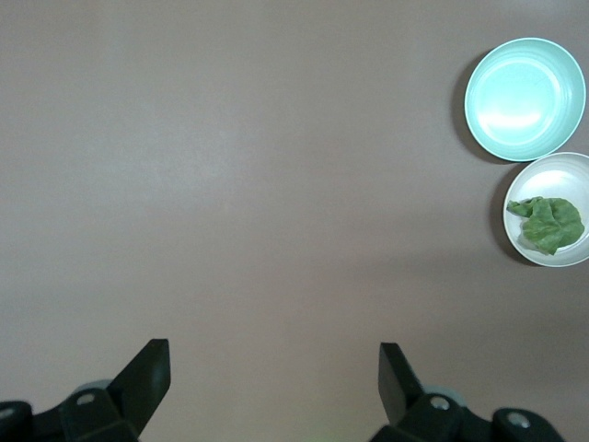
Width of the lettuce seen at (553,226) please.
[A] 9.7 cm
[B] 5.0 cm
A
